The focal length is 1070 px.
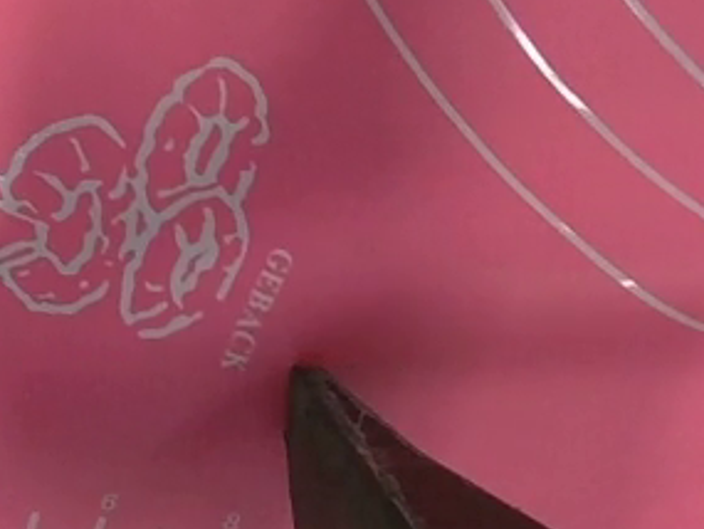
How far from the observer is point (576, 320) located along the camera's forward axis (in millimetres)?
147

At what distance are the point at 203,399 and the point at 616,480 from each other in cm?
5.9

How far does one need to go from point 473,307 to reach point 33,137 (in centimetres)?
6.2

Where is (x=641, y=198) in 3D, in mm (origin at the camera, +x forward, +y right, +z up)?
(141, 35, 8)

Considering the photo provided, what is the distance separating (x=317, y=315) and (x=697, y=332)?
49mm

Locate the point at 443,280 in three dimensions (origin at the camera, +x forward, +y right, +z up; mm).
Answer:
(144, 11, -2)

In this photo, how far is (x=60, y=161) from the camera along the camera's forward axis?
13.7cm

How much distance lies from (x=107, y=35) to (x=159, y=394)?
0.05 m

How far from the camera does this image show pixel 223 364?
0.491 feet

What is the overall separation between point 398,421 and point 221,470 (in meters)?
0.03

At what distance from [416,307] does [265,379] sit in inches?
0.92

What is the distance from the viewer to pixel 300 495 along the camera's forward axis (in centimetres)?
13.3

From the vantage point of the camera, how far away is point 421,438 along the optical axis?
155 mm

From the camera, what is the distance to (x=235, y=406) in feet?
0.50

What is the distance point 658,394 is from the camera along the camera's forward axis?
15.3 cm

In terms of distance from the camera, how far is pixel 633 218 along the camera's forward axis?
142mm

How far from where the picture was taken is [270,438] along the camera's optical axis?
0.15 m

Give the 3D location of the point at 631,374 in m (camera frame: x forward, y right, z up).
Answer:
(0.151, 0.036, -0.015)
